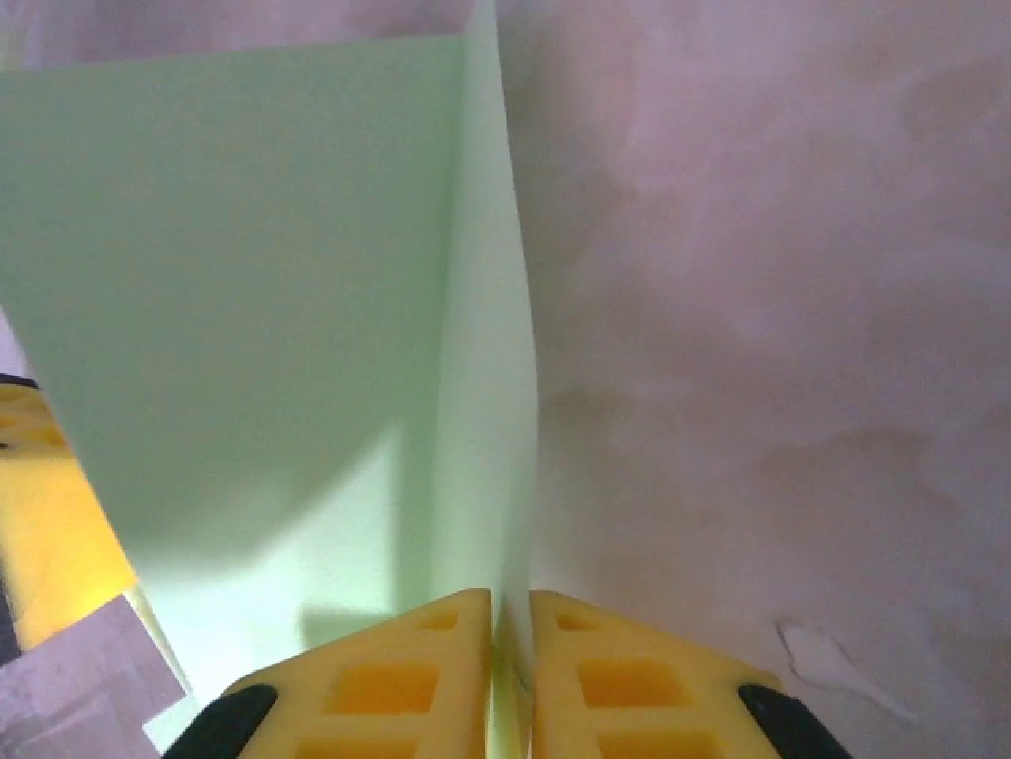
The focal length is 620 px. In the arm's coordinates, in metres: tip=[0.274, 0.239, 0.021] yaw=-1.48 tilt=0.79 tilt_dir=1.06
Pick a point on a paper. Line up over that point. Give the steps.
Paper: at (237, 285)
Where the gripper would land: (555, 598)
Gap right in the image: about -0.034 m
Gap up in the image: about 0.051 m
Image right, in the arm's axes = (cos(yaw), sin(yaw)) = (cos(-1.48), sin(-1.48)) = (0.091, -0.996)
Image up, in the arm's axes = (-sin(yaw), cos(yaw)) = (0.996, 0.091)
Move = gap right * image right + gap up * image up = -0.034 * (0.091, -0.996) + 0.051 * (0.996, 0.091) = (0.048, 0.039) m
Target = tip + move = (0.274, 0.239) + (0.048, 0.039) = (0.322, 0.278) m
Distance to move = sqrt(0.048^2 + 0.039^2) = 0.062 m
Lined up before moving (within 0.02 m)? 0.062 >= 0.02, so no
